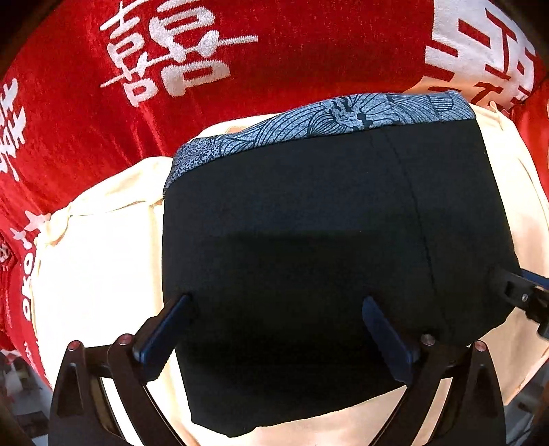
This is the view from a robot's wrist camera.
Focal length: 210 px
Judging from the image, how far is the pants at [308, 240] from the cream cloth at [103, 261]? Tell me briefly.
27.8 cm or so.
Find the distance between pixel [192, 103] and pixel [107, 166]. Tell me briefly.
That's roughly 16.1 cm.
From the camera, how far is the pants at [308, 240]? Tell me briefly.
Maybe 11.4 cm.
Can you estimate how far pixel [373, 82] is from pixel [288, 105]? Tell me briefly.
Looks like 10.7 cm.
